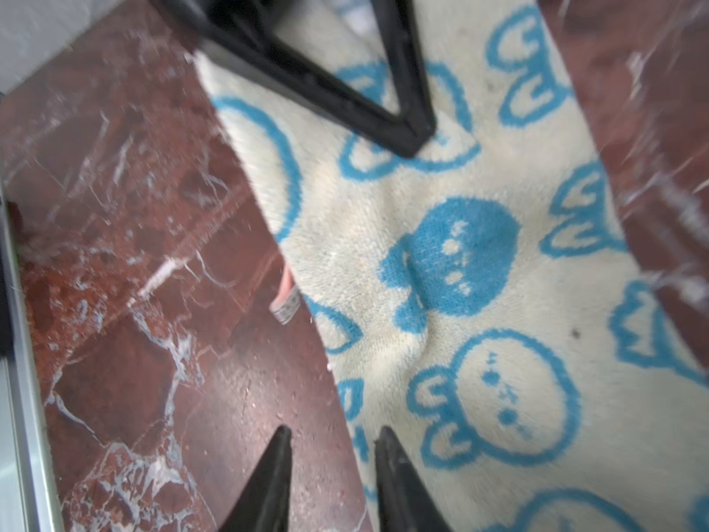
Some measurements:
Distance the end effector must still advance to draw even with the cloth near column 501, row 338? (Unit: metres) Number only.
0.032
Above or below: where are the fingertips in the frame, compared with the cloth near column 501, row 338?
below
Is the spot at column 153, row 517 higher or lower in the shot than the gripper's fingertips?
lower
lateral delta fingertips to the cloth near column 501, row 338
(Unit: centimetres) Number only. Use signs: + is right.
+7.0
